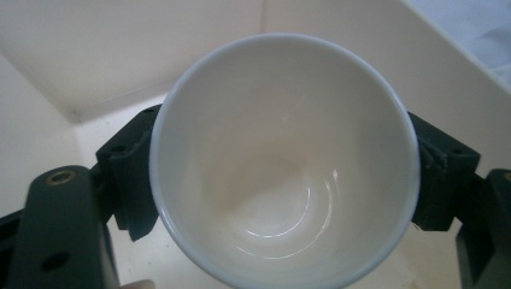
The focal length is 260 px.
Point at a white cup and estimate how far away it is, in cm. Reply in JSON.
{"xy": [283, 149], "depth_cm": 13.1}
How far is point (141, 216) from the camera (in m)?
0.080
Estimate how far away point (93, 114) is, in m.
0.249
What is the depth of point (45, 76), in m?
0.210
